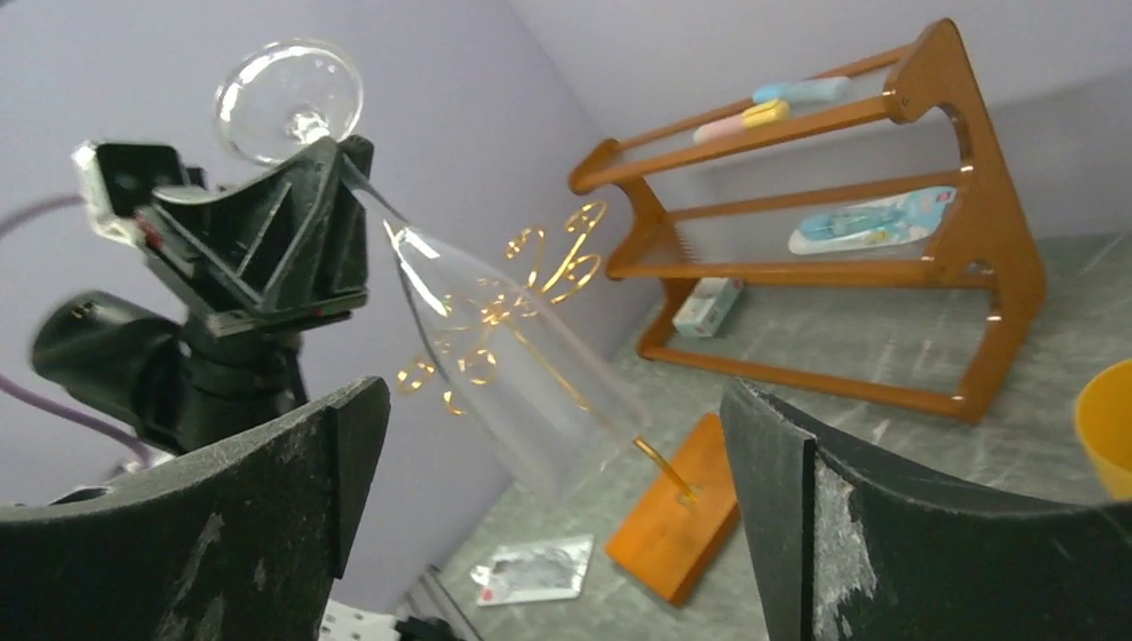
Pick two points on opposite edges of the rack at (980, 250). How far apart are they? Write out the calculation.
Actual span ~ 51.8 cm
Opposite edges: (644, 333), (1017, 200)
Span in pixels = sqrt((1017 - 644)**2 + (333 - 200)**2) = 396 px
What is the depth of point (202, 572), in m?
0.075
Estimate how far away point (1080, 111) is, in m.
0.526
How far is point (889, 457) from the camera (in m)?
0.090
